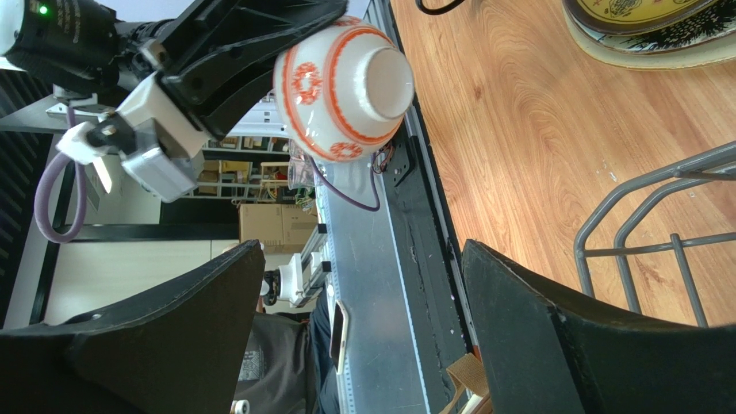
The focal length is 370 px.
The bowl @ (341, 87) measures 95 mm across.
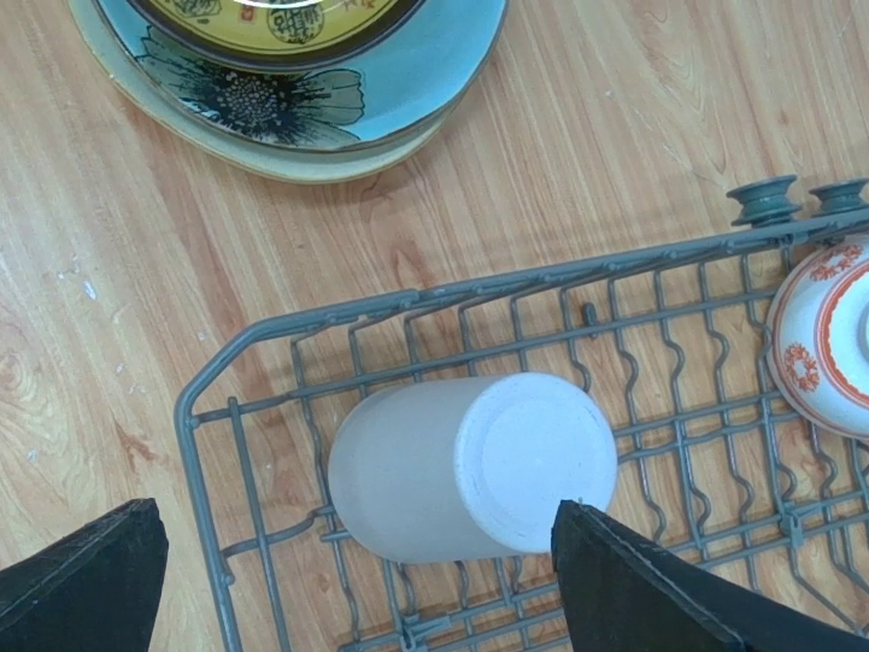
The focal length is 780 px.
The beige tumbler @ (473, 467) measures 64 mm across.
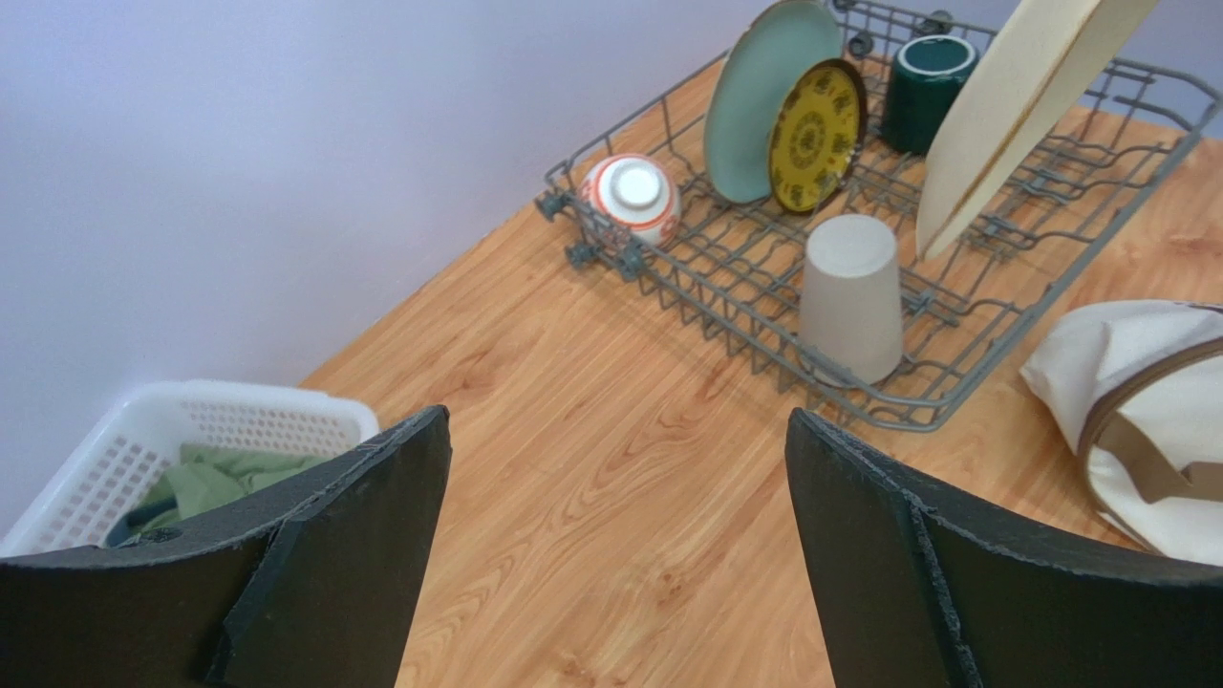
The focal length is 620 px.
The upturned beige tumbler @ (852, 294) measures 71 mm across.
